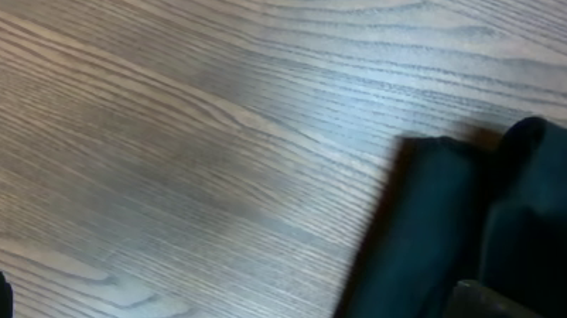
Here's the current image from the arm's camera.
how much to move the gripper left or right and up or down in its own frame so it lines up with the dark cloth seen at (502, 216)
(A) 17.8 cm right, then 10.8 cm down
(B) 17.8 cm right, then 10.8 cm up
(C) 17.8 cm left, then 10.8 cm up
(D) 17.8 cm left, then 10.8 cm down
(A)
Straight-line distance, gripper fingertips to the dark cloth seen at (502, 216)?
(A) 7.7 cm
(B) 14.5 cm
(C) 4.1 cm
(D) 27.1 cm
(D)
